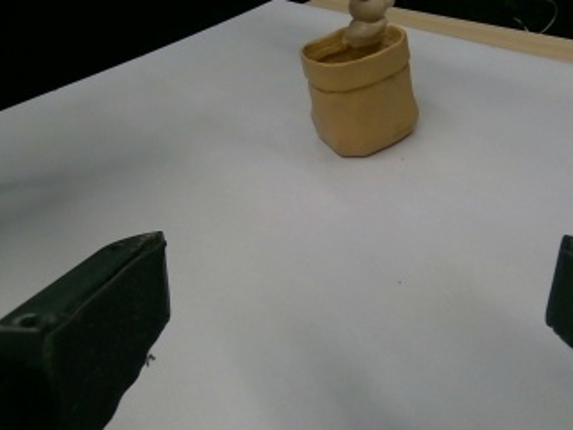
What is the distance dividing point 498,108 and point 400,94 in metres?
0.095

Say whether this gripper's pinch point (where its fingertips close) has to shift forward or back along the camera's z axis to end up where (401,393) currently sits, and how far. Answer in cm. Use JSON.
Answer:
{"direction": "forward", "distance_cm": 6.2}

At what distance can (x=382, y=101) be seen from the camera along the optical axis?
272mm

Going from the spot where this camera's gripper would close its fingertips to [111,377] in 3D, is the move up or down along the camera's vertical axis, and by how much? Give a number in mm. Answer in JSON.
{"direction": "down", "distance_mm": 22}

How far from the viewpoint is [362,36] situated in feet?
0.938

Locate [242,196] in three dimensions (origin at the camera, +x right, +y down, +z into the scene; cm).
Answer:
(-3.3, -1.4, 30.2)

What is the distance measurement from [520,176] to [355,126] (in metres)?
0.118

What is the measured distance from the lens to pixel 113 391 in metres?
0.070

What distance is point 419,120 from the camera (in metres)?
0.318

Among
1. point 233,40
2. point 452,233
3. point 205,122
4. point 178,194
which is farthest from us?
point 233,40

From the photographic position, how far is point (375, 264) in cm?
22.7

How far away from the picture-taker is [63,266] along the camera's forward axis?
294 mm

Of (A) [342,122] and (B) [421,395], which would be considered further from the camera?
(A) [342,122]

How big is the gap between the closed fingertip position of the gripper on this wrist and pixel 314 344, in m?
0.109

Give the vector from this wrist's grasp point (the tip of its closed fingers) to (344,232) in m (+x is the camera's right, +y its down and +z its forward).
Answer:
(0.020, 0.005, 0.140)

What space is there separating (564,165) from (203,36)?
20.80 inches

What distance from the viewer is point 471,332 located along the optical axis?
7.24 inches

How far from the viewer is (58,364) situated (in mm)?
59

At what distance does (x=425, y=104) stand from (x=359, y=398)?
25.5 cm

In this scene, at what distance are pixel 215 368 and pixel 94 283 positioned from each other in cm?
15.5

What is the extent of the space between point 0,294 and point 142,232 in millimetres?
102

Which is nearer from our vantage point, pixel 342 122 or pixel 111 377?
pixel 111 377

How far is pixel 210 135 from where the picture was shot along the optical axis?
38.0 centimetres

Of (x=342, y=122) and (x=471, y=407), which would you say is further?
(x=342, y=122)

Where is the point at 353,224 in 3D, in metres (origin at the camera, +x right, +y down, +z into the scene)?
(0.044, 0.006, 0.254)

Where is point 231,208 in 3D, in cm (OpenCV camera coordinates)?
(-4.0, -0.5, 29.5)

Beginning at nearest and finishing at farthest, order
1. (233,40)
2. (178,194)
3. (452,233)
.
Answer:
(452,233) < (178,194) < (233,40)
